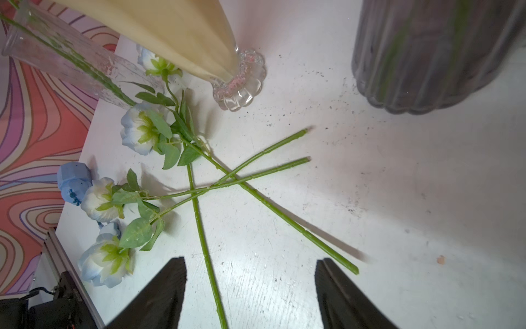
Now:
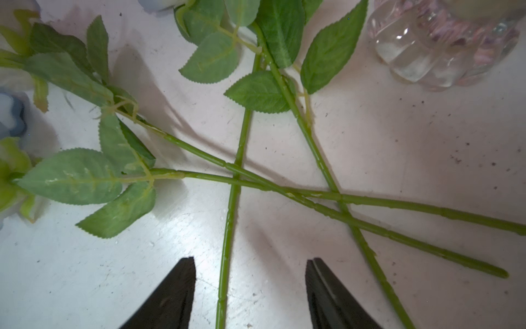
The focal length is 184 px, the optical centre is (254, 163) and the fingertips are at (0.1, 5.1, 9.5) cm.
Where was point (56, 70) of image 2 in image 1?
[120, 196]
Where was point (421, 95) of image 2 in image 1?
[245, 110]
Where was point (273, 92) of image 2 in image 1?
[192, 152]
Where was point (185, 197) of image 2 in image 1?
[180, 219]
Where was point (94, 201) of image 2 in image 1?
[145, 240]
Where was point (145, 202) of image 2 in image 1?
[160, 228]
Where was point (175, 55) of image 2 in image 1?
[159, 163]
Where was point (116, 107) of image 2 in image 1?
[141, 196]
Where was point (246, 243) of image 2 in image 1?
[208, 223]
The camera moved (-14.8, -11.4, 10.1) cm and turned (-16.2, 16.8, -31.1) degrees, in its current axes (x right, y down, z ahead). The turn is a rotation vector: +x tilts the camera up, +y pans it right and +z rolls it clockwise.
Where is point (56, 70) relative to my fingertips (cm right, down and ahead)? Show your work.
In image 1: (120, 196)
Lens distortion: small, but non-square pixels can throw off triangulation
Depth ≈ 12.8 cm
Right of the camera ≈ -13.8 cm
Down from the camera ≈ -6.1 cm
Offset = (right, down, depth) - fingertips = (-13.8, -6.1, 12.8) - (0.1, 5.1, 9.5) = (-13.9, -11.2, 3.3) cm
Would closing now pinch that exact spot? no
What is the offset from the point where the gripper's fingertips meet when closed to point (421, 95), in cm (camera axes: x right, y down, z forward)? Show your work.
In image 1: (245, 110)
Lens distortion: small
With the camera's turn undone = (245, 110) rotated by (16.2, -16.8, 31.1) degrees = (236, 34)
Parallax in x = 236 - 421 = -185 px
Pixels from centre = 236 - 254 = -18 px
Depth = (focal length · move right - pixels from centre · move ahead) / parallax = (184 · (-14.8) - (-18) · 10.1) / (-185) = (-2723.2 - (-181.8)) / (-185) = -2541.4 / (-185) = 13.7 cm
Right of the camera ≈ 12.5 cm
Down from the camera ≈ -4.8 cm
Offset = (right, down, depth) - fingertips = (12.5, -4.8, 13.7) - (0.1, 5.1, 9.5) = (12.4, -9.9, 4.2) cm
Would closing now pinch that exact spot? no
